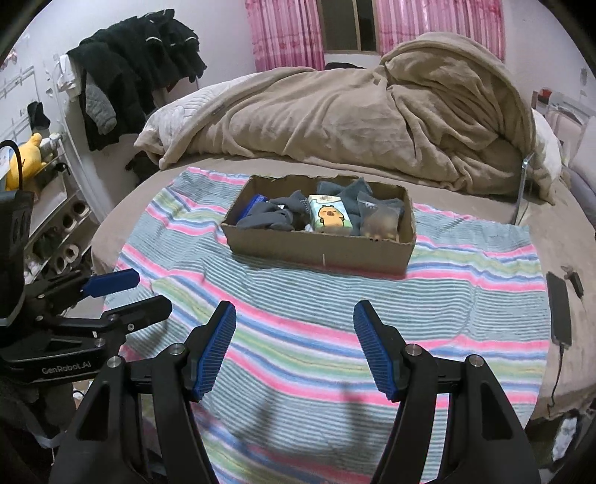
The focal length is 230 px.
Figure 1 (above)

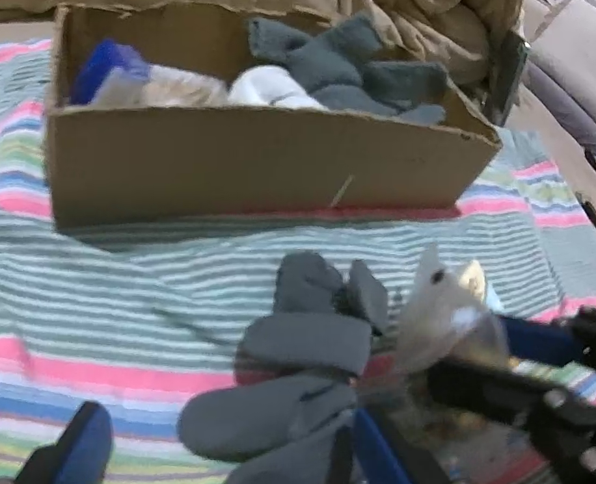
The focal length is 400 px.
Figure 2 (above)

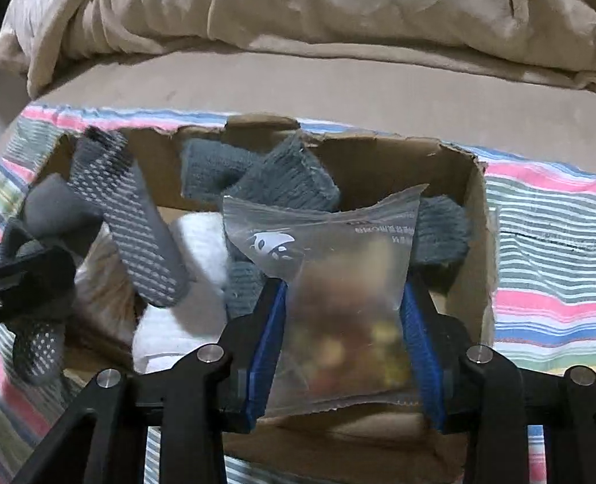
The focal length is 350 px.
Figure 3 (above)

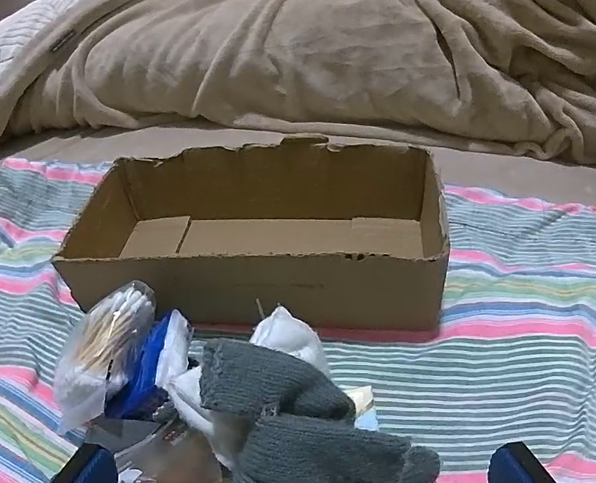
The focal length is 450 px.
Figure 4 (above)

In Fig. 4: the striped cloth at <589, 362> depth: 23.5 cm
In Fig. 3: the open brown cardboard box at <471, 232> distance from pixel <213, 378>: 9.7 cm
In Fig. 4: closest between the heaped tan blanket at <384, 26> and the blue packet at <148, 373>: the blue packet
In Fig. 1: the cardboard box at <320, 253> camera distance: 29.1 cm
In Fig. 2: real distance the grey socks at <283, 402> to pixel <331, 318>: 3.7 cm
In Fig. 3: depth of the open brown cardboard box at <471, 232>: 11.6 cm
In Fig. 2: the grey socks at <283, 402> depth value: 12.6 cm
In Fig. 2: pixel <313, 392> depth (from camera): 12.8 cm
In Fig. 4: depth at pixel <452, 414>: 23.1 cm
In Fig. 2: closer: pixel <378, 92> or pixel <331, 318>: pixel <331, 318>
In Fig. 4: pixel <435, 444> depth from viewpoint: 22.1 cm
